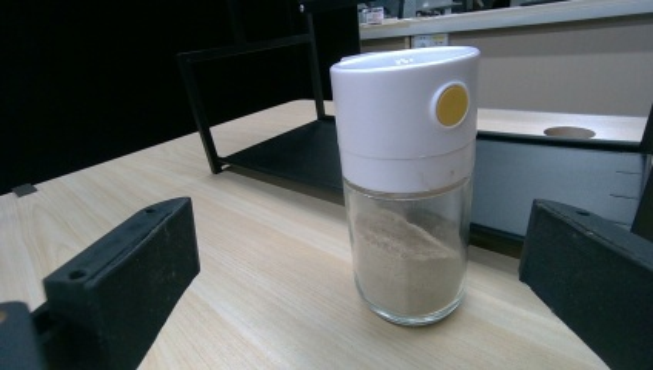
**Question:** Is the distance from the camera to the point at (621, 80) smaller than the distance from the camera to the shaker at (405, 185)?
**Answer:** no

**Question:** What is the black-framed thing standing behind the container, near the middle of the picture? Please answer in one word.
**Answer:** Rack

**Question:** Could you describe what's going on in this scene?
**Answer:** A glass container with a white lid and a yellow button stands on a light wooden table, partly filled with a pale brown powder. Two dark gripper fingers reach in from either side of the view. Behind the container is a black rack, with a dark area at the left and another pale surface in the background.

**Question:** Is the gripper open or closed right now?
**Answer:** It is open.

